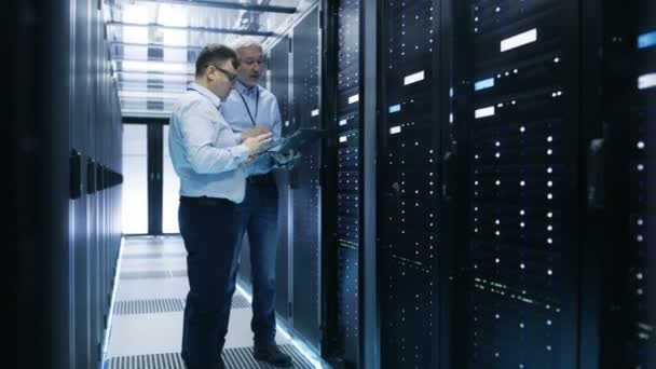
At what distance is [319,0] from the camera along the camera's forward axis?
9.47 ft

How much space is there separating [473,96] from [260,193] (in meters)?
1.66

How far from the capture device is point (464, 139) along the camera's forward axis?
1562mm

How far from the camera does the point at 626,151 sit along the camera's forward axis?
1060mm

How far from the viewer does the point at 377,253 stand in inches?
85.7

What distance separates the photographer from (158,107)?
31.0 feet

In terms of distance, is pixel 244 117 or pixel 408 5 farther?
pixel 244 117

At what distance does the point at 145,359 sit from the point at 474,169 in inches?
90.3

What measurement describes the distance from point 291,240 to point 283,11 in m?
1.42

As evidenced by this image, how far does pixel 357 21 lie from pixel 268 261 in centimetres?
135

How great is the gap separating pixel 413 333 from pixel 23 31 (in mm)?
1580

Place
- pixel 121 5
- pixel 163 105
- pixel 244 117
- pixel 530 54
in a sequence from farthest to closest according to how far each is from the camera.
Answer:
pixel 163 105, pixel 121 5, pixel 244 117, pixel 530 54

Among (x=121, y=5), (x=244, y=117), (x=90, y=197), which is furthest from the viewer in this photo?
(x=121, y=5)

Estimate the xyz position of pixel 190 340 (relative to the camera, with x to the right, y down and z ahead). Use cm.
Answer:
(-62, 70, 249)

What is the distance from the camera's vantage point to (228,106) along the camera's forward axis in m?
3.01

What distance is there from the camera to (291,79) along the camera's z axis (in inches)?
137

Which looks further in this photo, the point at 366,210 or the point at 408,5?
the point at 366,210

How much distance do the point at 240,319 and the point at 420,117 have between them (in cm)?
259

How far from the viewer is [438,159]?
5.51 ft

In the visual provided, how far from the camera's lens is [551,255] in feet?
3.98

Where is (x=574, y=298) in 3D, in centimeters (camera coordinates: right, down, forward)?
(51, 23, 114)

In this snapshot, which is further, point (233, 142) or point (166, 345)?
point (166, 345)

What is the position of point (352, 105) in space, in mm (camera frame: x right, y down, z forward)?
(113, -369, 2586)
